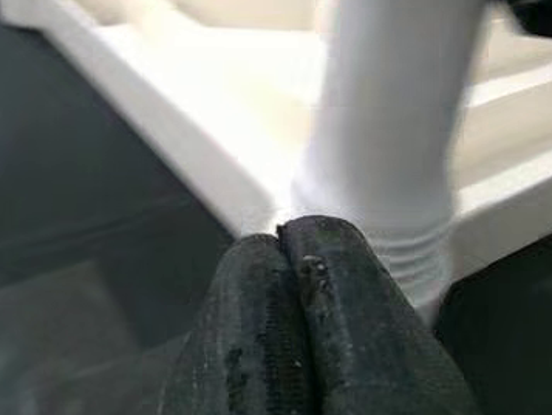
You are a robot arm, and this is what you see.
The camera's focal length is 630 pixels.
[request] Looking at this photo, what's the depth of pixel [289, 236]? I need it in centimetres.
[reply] about 8.9 centimeters
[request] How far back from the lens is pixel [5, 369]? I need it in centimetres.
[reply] about 19.9 centimeters
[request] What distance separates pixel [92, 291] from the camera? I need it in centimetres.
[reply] about 22.8 centimeters
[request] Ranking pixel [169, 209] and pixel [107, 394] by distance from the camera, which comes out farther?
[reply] pixel [169, 209]
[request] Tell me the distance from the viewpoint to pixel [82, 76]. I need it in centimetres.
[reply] about 35.1 centimeters
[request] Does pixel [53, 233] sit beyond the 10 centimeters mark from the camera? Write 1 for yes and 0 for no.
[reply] 1
